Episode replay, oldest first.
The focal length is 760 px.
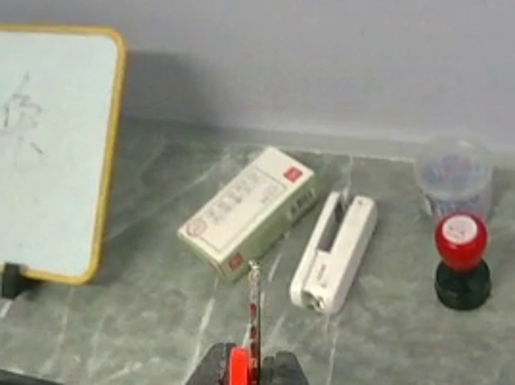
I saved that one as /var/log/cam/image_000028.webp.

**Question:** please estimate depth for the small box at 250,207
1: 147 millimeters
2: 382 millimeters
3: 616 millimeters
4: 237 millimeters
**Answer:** 3

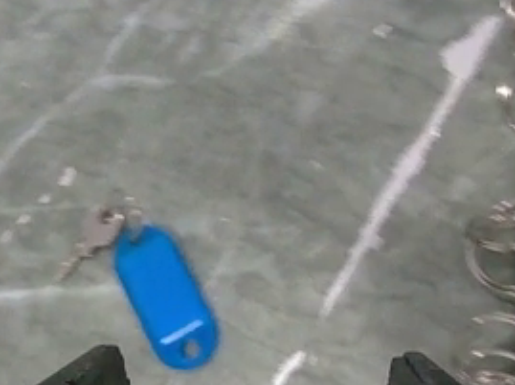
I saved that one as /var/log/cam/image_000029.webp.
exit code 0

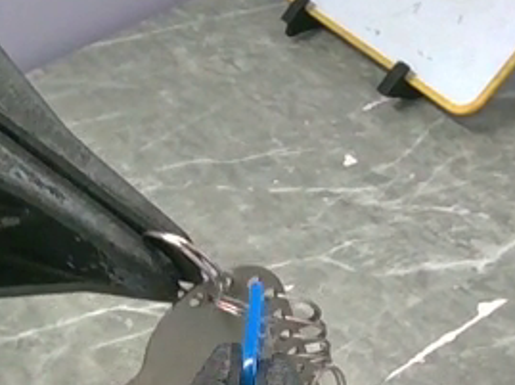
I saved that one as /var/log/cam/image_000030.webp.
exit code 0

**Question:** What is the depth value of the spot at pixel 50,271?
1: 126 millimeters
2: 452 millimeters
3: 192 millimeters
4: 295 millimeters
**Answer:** 3

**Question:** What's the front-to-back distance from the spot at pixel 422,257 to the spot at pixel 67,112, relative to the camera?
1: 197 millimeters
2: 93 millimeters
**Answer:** 1

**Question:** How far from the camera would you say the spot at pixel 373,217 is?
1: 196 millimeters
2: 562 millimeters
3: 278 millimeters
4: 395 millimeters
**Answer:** 2

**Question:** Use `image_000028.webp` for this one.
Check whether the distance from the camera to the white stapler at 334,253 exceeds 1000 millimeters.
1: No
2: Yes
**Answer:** 1

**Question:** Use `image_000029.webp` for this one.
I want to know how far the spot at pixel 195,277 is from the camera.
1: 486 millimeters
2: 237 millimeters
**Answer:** 2

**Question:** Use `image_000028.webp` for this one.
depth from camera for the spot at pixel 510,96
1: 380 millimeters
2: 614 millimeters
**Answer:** 2

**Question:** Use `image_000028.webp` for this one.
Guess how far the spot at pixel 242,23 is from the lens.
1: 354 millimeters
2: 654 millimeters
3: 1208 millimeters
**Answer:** 2

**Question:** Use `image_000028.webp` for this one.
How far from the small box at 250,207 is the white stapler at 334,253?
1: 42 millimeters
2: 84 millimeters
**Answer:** 2

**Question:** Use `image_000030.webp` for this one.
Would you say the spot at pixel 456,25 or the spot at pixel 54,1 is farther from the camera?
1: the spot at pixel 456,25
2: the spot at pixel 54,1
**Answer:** 2

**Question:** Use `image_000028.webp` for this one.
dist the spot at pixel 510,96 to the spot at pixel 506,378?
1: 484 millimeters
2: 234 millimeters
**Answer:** 2

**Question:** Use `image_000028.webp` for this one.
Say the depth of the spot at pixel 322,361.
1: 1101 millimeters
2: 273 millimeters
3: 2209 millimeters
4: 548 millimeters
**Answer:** 4

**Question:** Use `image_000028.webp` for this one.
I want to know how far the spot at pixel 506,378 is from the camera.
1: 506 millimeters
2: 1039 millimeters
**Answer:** 1

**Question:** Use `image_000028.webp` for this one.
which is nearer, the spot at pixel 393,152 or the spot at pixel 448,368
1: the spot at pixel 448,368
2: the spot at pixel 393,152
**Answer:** 1

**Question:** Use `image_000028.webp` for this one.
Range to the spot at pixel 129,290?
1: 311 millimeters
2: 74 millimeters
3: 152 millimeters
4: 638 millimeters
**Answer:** 4

